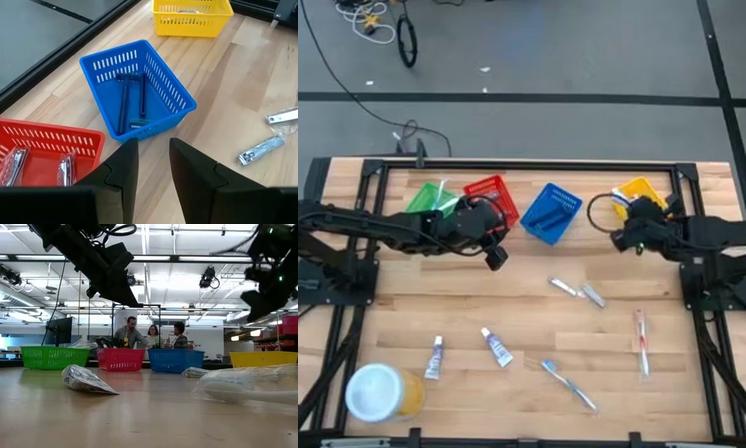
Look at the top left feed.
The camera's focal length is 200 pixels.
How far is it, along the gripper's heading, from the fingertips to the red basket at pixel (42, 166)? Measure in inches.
The gripper's remaining advance to be level with the red basket at pixel (42, 166) is 5.1 inches.

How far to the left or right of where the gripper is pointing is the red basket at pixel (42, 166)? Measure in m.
Taken left-right from the claw, the red basket at pixel (42, 166) is located 0.135 metres left.

